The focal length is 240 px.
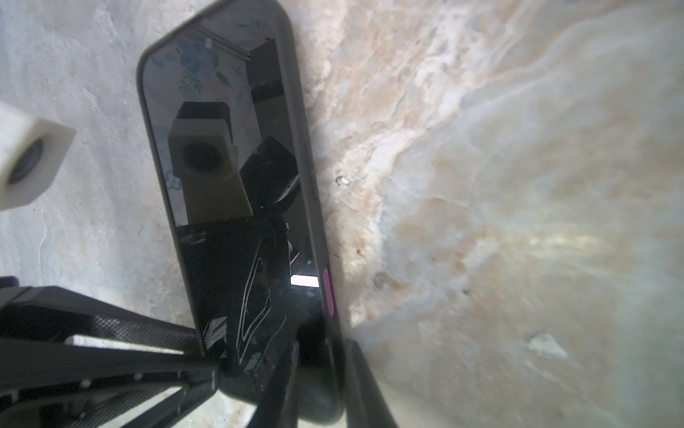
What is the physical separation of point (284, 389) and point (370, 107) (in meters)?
0.083

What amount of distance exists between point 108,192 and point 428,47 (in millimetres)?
184

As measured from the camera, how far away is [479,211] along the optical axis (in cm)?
7.4

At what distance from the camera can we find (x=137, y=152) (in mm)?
123

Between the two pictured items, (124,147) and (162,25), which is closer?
(162,25)

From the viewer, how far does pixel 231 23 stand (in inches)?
3.07

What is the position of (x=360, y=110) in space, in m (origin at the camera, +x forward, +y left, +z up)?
(0.080, -0.005, 0.031)

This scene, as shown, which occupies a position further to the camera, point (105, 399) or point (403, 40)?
point (105, 399)

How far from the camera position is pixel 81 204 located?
0.152 m

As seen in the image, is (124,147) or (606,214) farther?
(124,147)

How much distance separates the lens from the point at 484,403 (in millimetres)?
83

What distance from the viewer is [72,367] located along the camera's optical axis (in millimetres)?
73

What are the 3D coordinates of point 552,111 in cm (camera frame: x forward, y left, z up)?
(6.5, -5.2, 2.4)

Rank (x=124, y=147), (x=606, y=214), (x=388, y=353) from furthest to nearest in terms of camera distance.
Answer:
(x=124, y=147) → (x=388, y=353) → (x=606, y=214)

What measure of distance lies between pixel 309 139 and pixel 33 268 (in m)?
0.311

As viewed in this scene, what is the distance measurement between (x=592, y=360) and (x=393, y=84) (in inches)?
3.54

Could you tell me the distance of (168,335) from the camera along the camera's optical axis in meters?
0.110

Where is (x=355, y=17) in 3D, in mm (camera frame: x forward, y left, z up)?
(76, -4, 57)

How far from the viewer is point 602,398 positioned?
0.072m

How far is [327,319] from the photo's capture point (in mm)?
89

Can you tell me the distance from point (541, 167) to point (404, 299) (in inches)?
2.07

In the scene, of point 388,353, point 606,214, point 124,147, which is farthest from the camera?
point 124,147

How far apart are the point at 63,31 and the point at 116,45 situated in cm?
5.3
